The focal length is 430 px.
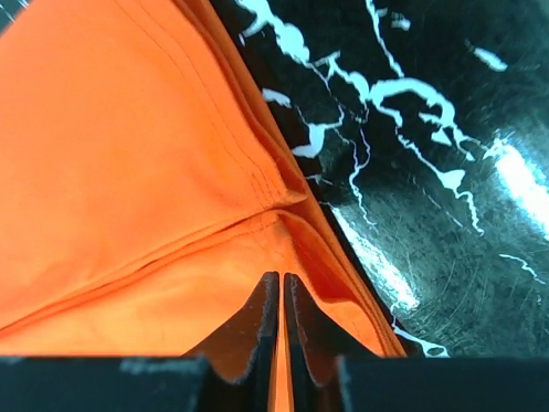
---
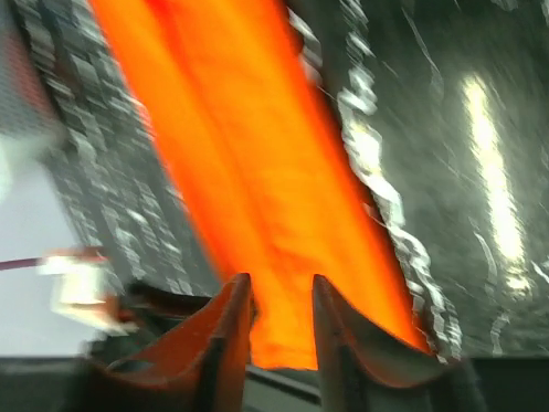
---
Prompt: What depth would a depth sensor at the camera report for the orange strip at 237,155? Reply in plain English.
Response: Its depth is about 0.343 metres.

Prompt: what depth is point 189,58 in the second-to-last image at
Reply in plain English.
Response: Close to 0.157 metres.

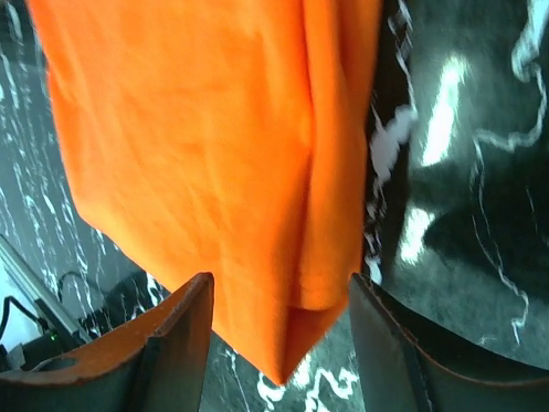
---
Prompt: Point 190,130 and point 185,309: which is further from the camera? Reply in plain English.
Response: Point 190,130 is more distant.

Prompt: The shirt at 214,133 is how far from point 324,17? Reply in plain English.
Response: They're about 0.068 metres apart.

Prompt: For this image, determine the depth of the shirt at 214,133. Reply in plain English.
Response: The depth is 0.181 metres.

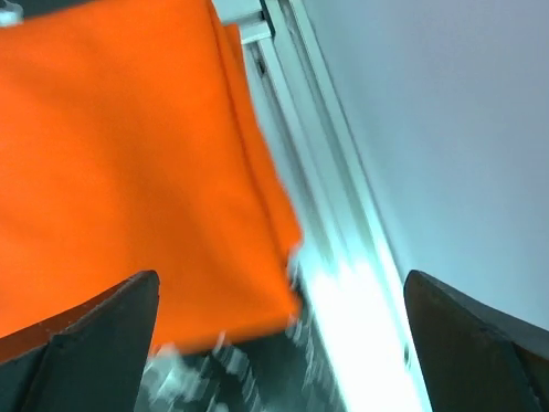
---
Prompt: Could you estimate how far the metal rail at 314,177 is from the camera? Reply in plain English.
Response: The depth is 0.271 metres.

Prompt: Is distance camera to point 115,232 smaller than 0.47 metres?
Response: yes

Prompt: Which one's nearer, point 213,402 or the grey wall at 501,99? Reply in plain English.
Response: The grey wall at 501,99, I think.

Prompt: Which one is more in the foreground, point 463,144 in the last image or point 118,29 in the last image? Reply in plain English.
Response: Closer: point 463,144 in the last image

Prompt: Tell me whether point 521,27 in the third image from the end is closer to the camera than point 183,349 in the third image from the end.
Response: no

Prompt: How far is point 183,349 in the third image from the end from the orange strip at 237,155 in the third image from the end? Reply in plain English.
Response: 0.270 metres

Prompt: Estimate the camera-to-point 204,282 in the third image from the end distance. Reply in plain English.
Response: It's roughly 0.501 metres from the lens.

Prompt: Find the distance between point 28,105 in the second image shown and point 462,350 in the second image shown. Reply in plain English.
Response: About 0.622 metres apart.

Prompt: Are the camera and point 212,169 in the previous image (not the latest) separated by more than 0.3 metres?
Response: no

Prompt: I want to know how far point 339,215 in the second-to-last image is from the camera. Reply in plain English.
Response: Approximately 0.153 metres.

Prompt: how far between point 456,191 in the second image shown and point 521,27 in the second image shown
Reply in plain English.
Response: ~0.086 metres

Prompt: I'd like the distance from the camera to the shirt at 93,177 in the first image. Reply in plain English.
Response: 0.198 metres from the camera.

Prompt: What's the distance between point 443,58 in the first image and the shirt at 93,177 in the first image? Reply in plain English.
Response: Around 0.152 metres, point to point.

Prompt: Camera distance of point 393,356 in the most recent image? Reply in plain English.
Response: It's about 0.271 metres away.

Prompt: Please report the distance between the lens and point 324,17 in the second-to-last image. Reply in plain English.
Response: Close to 0.131 metres.

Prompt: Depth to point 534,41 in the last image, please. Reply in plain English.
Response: Estimated at 0.120 metres.

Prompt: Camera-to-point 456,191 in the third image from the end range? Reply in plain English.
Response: 0.237 metres.

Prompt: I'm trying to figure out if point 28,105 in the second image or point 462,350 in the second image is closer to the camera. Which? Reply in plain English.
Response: Point 462,350 in the second image.

